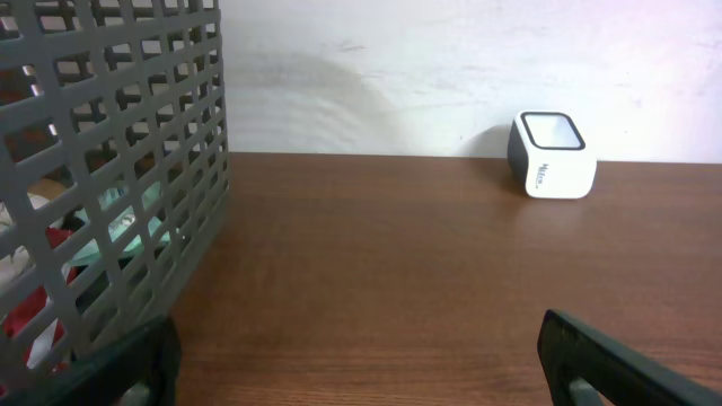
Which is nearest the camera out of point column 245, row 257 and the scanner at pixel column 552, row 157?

Should be point column 245, row 257.

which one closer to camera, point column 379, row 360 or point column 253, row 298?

Should be point column 379, row 360.

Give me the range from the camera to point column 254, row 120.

Looks like 0.620 metres.

